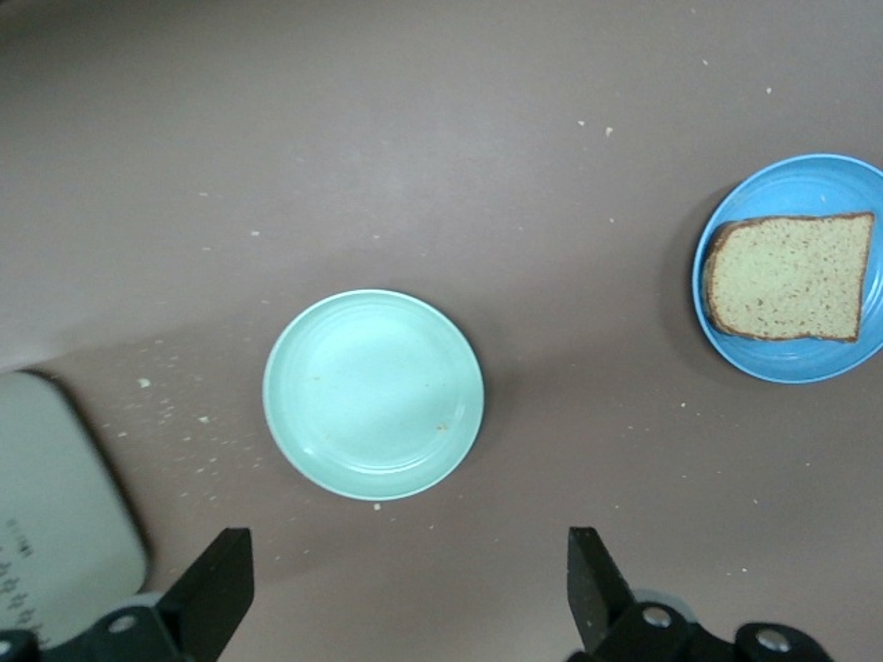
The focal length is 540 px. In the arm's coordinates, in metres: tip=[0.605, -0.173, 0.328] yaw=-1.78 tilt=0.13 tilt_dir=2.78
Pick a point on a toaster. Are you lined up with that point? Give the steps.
Toaster: pixel (55, 510)
Going straight down, the gripper lands at: (441, 331)
Gap right in the image ≈ -0.320 m
Gap up in the image ≈ -0.132 m
Image right, in the arm's axes = (cos(yaw), sin(yaw)) = (cos(-1.78), sin(-1.78)) = (-0.208, -0.978)
Image up, in the arm's axes = (-sin(yaw), cos(yaw)) = (0.978, -0.208)
Move = gap right × image right + gap up × image up = -0.320 × (-0.208, -0.978) + (-0.132) × (0.978, -0.208) = (-0.063, 0.340) m
Goal = tip + move = (0.605, -0.173) + (-0.063, 0.340) = (0.542, 0.167) m
Distance to move = √((-0.063)² + 0.340²) = 0.346 m
Lined up (within 0.02 m)? 0.346 ≥ 0.02, so no
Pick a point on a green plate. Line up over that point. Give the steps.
Green plate: pixel (371, 395)
Going straight down, the gripper lands at: (441, 331)
Gap right in the image ≈ -0.067 m
Gap up in the image ≈ -0.062 m
Image right, in the arm's axes = (cos(yaw), sin(yaw)) = (cos(-1.78), sin(-1.78)) = (-0.208, -0.978)
Image up, in the arm's axes = (-sin(yaw), cos(yaw)) = (0.978, -0.208)
Move = gap right × image right + gap up × image up = -0.067 × (-0.208, -0.978) + (-0.062) × (0.978, -0.208) = (-0.047, 0.078) m
Goal = tip + move = (0.605, -0.173) + (-0.047, 0.078) = (0.558, -0.095) m
Distance to move = √((-0.047)² + 0.078²) = 0.091 m
Lined up to begin with (within 0.02 m)? 0.091 ≥ 0.02, so no
